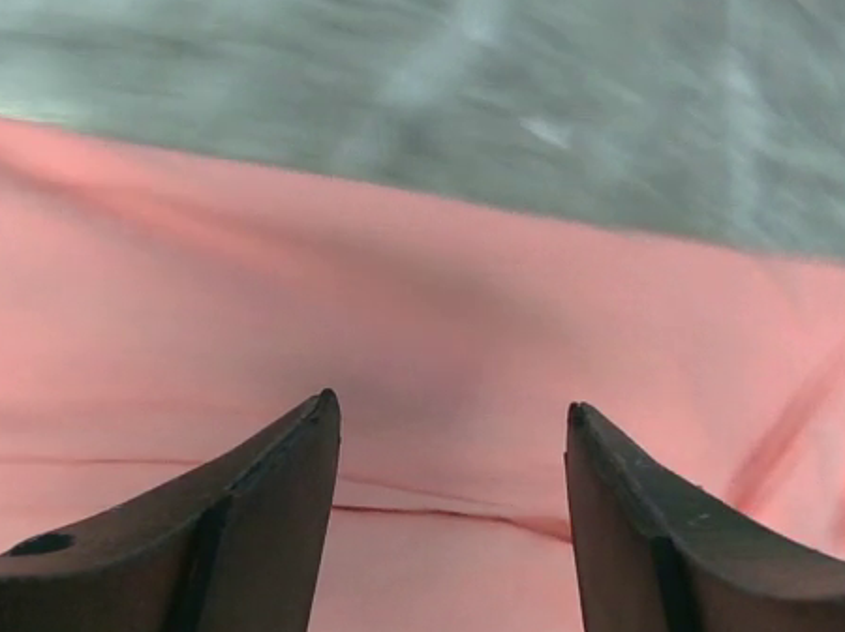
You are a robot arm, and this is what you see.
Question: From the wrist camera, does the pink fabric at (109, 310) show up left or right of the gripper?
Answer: left

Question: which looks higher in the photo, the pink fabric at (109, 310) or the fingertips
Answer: the pink fabric at (109, 310)

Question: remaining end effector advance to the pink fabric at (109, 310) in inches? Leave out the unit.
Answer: 1.7

